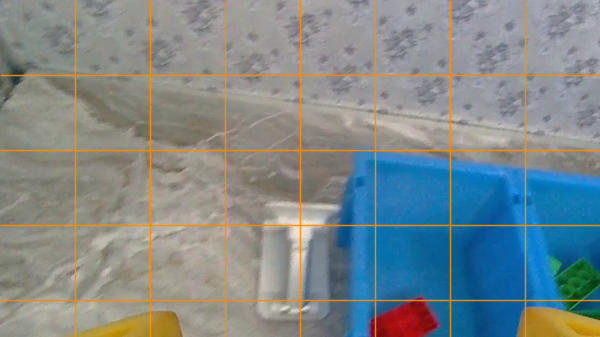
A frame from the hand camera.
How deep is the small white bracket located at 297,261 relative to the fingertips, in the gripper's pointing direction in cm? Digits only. 24.4
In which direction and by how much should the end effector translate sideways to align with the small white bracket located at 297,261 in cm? 4.3 left
